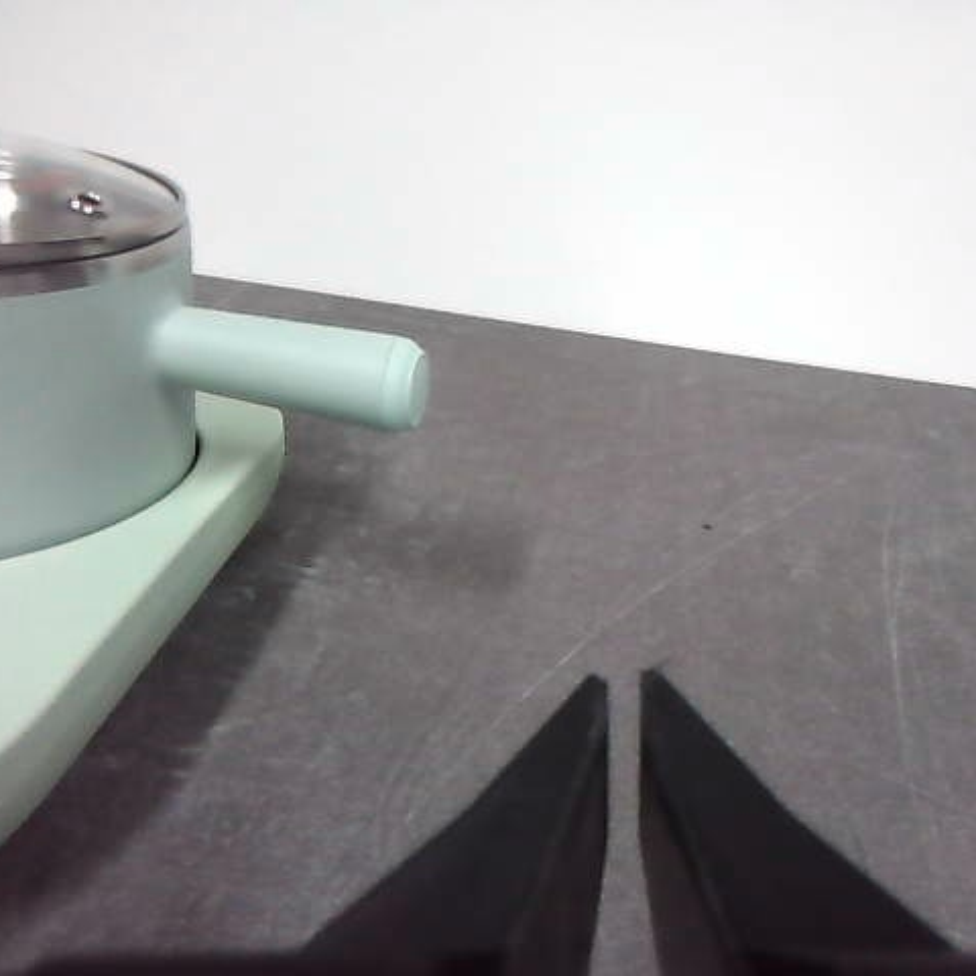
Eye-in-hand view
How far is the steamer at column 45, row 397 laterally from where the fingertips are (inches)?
7 in to the left
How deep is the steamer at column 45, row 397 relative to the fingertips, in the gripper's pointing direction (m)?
0.15 m
